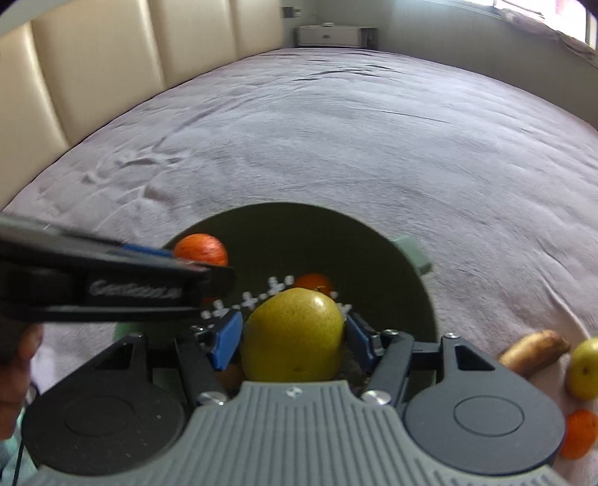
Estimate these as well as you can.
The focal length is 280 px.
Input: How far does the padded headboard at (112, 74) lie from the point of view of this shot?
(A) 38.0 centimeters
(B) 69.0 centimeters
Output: (B)
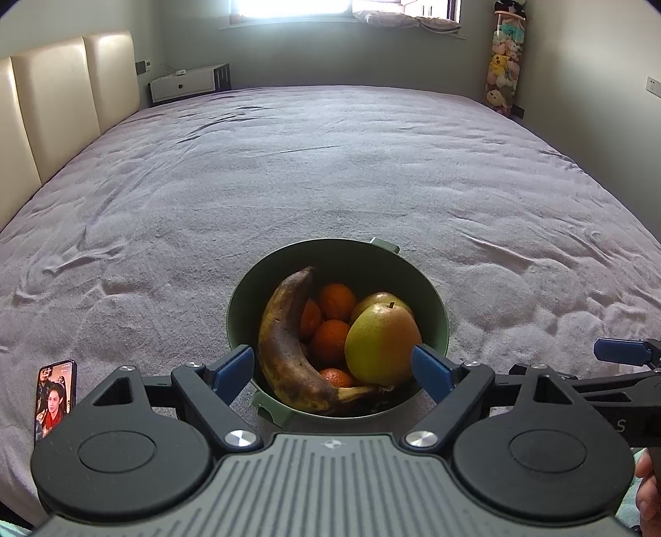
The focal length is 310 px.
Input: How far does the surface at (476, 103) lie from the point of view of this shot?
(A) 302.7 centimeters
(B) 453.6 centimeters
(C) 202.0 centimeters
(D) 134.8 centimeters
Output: (D)
